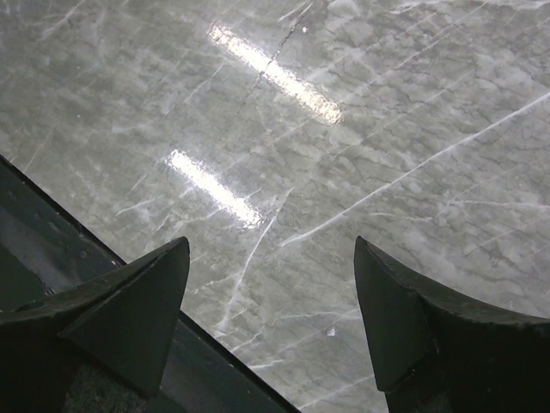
Query: Pixel (436, 266) — depth in cm? Leave out the unit.
Result: 25.8
Query: What distance is pixel (312, 397) from the camera at in cm? Leave out the unit.
Result: 28.3
Query: Out of pixel (72, 117) and pixel (382, 216), which one is the farther away?
Result: pixel (72, 117)
Query: distance from camera to pixel (108, 130) in cm? Leave out the unit.
Result: 30.5
Query: Tell me how far into the scene pixel (265, 87) sits, measured from the camera. In cm, please. Leave out the unit.
Result: 27.6
Query: Distance from camera to pixel (238, 82): does it exceed 60 cm? Return a boolean.
Result: false
